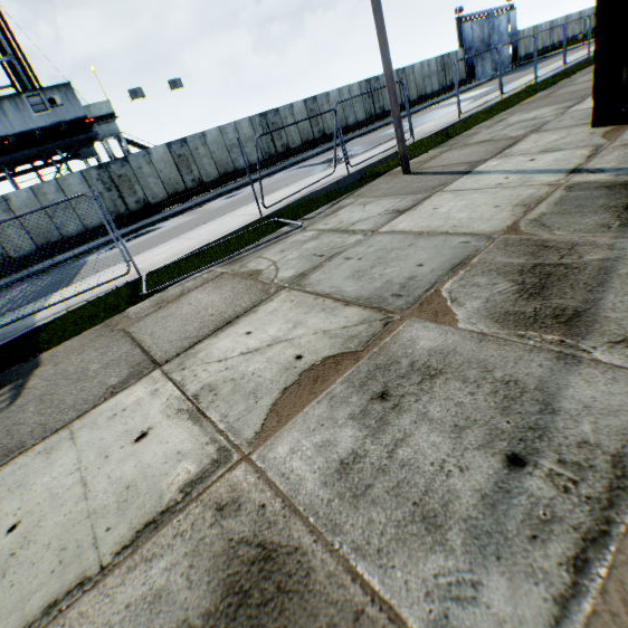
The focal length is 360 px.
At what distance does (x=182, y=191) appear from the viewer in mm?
21454

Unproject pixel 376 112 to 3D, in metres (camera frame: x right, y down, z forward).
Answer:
(5.25, -17.29, 30.18)

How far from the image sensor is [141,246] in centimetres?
1349

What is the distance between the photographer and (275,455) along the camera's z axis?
2569 mm

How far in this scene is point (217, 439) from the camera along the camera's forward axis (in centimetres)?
287

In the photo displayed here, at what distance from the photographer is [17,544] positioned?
254 centimetres

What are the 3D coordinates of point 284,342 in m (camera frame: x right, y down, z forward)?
(-0.33, 0.30, 3.85)

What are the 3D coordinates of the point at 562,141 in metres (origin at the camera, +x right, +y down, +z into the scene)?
(5.06, -3.54, 7.39)

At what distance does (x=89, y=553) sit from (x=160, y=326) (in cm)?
338

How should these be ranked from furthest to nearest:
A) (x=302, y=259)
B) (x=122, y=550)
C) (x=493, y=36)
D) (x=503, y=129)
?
(x=493, y=36), (x=503, y=129), (x=302, y=259), (x=122, y=550)

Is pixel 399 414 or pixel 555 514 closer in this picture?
pixel 555 514

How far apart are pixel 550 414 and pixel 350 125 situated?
30.9 meters

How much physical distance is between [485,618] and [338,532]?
731mm

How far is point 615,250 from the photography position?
138 inches

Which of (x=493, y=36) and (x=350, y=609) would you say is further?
(x=493, y=36)

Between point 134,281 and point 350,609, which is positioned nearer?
point 350,609

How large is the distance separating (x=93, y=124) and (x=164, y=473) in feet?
88.1

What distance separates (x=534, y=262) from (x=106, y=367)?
523 centimetres

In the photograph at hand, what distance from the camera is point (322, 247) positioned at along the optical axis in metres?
6.19

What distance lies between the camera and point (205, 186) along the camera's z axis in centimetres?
2221

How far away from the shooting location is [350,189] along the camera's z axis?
9.98m

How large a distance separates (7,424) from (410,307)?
481 centimetres

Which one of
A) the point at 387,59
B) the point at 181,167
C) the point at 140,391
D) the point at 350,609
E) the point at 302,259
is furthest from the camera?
the point at 181,167
